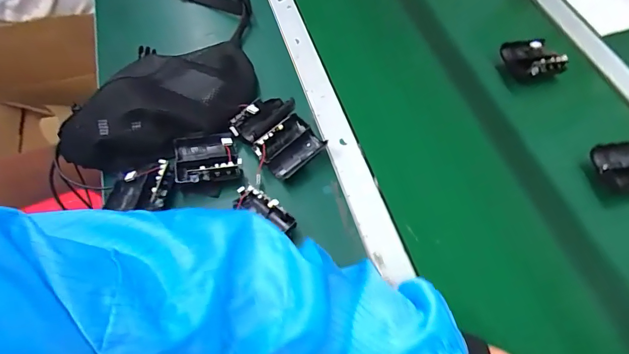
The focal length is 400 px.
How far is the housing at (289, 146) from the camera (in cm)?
53.0
